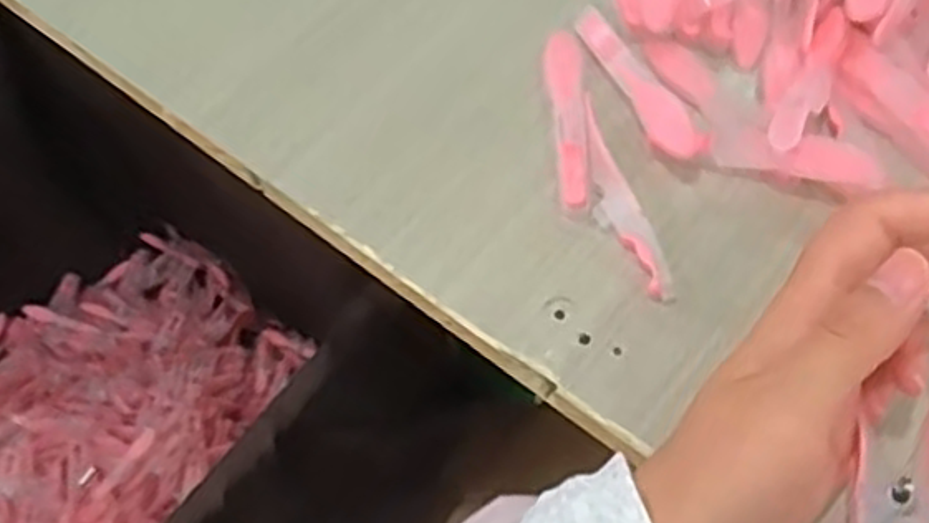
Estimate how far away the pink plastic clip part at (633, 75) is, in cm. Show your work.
Edge pixels: (588, 7), (692, 158)
True span ≈ 6.5 cm
Span in the image = √((692 - 588)² + (158 - 7)²) = 183 px
Focal length ≈ 1000 px
Distance = focal length × true span / span in the image = 1000 × 6.5 / 183 = 35.5 cm
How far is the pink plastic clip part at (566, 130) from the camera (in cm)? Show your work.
Edge pixels: (561, 30), (570, 209)
True span ≈ 6.3 cm
Span in the image = √((570 - 561)² + (209 - 30)²) = 179 px
Distance = focal length × true span / span in the image = 1000 × 6.3 / 179 = 35.2 cm
